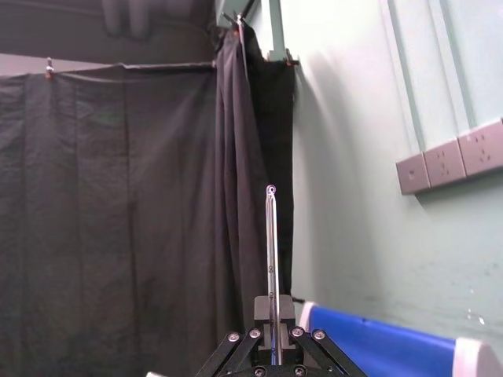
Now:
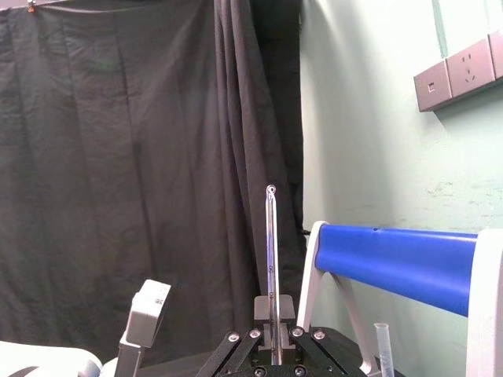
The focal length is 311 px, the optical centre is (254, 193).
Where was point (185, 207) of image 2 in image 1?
[174, 269]
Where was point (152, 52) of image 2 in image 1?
[155, 119]
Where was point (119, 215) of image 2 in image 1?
[106, 274]
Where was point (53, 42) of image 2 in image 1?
[64, 104]
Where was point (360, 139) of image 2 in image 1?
[347, 212]
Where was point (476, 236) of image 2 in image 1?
[454, 343]
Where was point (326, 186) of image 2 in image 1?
[314, 253]
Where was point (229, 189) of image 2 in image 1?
[221, 254]
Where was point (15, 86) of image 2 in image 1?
[20, 142]
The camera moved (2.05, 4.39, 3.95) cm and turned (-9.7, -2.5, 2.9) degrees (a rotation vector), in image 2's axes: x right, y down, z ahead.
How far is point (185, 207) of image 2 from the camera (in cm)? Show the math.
Same point in image 1: (174, 269)
Lens distortion: small
Without the rotation = (174, 269) rotated by (9.7, 2.5, -2.9) degrees = (193, 218)
Parallax in y = 218 - 207 = 11 px
Pixels from centre = 218 - 193 = 25 px
Depth = (focal length · move down - pixels from centre · move ahead) / parallax = (311 · 4.39 - 25 · 3.95) / 11 = (1365.29 - 98.75) / 11 = 1266.54 / 11 = 115.1 cm
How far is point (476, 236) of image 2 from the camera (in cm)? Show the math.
Same point in image 1: (454, 343)
Lens distortion: small
Without the rotation = (454, 343) rotated by (9.7, 2.5, -2.9) degrees = (466, 276)
Parallax in y = 276 - 236 = 40 px
Pixels from centre = 276 - 193 = 83 px
Depth = (focal length · move down - pixels from centre · move ahead) / parallax = (311 · 4.39 - 83 · 3.95) / 40 = (1365.29 - 327.85) / 40 = 1037.44 / 40 = 25.9 cm
